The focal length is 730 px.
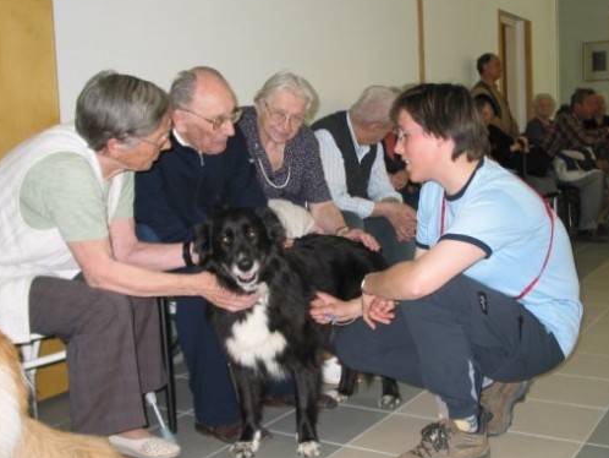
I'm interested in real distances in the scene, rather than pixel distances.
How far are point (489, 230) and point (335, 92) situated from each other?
2954 mm

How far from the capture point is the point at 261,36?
3.97 m

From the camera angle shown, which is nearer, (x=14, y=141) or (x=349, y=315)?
(x=349, y=315)

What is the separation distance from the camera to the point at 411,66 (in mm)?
5657

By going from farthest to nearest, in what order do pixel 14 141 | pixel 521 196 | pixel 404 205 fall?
pixel 404 205
pixel 14 141
pixel 521 196

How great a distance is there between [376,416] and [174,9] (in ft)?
6.72

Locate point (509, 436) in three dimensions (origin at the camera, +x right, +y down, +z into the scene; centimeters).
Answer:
(65, 66, 231)

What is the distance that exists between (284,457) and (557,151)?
534 centimetres

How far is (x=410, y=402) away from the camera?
2.71 meters

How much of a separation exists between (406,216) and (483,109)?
2581 millimetres

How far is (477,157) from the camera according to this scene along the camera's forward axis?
197cm

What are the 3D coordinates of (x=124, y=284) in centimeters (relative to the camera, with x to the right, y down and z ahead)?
(-49, 15, 202)

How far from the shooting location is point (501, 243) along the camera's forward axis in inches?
74.2

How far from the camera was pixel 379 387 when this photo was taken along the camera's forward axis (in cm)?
293

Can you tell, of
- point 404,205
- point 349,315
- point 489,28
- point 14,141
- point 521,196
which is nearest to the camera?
point 521,196

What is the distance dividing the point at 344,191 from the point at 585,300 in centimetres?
169

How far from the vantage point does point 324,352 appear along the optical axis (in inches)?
105

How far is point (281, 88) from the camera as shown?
293cm

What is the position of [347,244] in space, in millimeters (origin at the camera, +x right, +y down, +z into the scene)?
(164, 58, 2752)

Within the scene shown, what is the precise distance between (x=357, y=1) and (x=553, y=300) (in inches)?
131

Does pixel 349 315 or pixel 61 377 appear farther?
pixel 61 377

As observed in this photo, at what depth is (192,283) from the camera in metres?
2.15

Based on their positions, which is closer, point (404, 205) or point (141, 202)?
point (141, 202)
